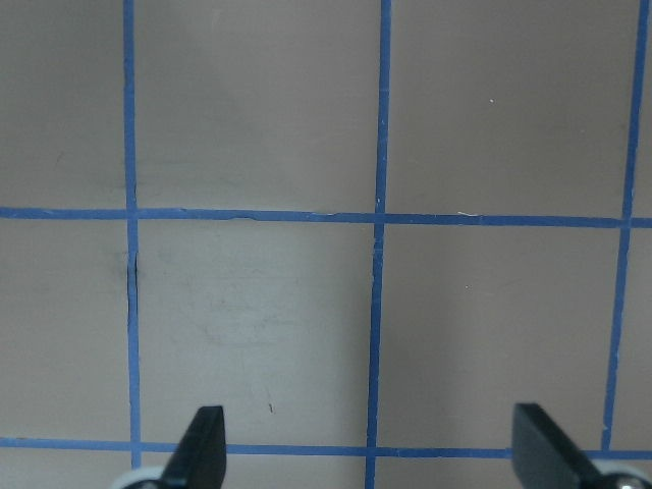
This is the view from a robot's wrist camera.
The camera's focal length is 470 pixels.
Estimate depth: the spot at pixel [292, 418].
48.0 cm
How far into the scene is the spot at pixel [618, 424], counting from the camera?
48.0 cm
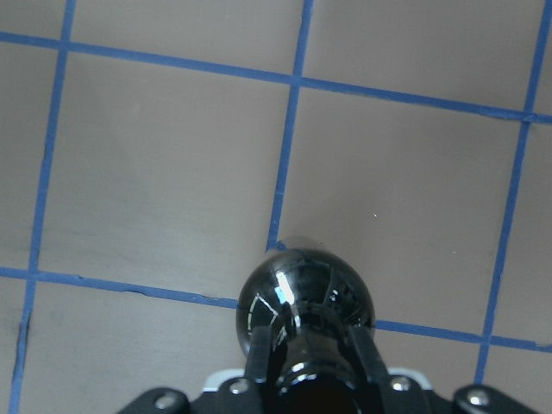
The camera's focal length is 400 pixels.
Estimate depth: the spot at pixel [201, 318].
41.9 cm
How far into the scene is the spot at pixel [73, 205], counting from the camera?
41.4 cm
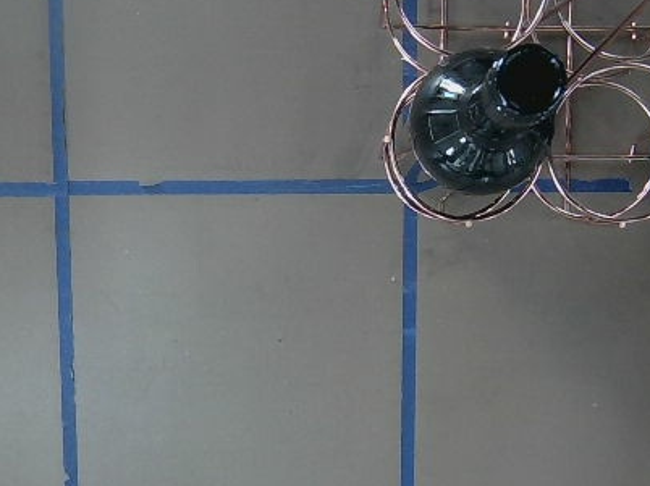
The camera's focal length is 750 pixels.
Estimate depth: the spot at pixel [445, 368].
53.0 cm
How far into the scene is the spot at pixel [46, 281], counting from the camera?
54.1 cm
